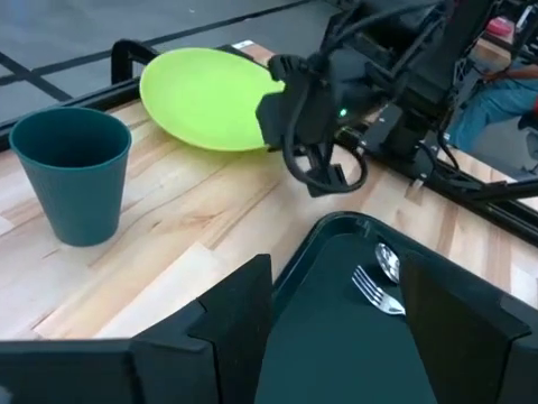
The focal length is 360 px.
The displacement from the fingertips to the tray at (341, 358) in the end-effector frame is 26 mm right, 193 mm down and 172 mm forward.
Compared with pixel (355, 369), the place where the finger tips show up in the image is higher.
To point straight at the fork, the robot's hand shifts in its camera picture down.
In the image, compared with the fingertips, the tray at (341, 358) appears lower.
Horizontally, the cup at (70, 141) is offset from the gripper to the left.
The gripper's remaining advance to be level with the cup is 225 mm.
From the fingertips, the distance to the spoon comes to 338 mm.
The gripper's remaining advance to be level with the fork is 242 mm.
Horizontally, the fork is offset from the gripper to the right.
